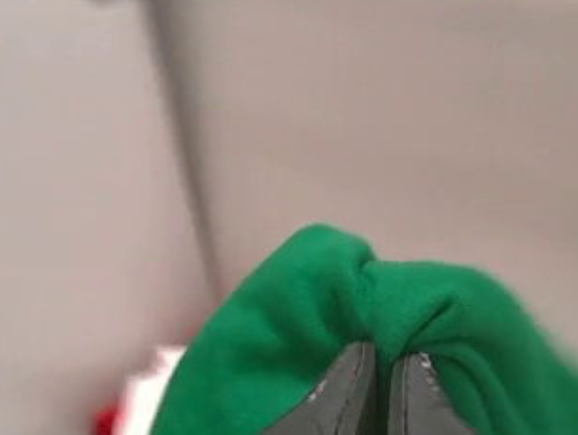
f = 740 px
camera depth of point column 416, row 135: 760 millimetres
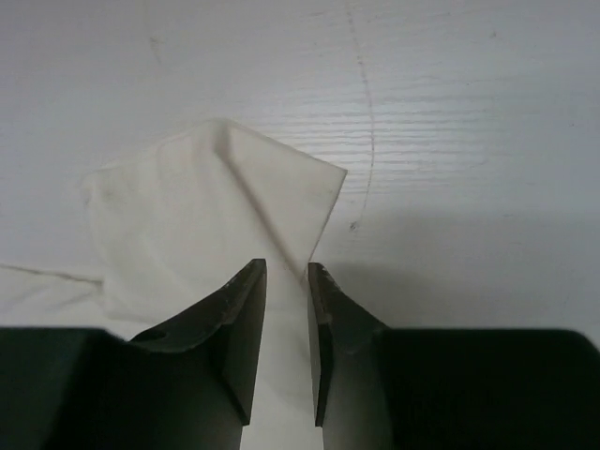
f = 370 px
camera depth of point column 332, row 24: 189 millimetres
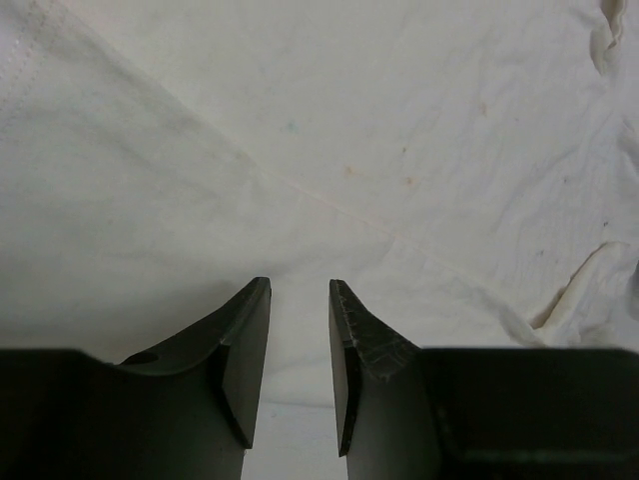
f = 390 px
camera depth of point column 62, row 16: 123 millimetres
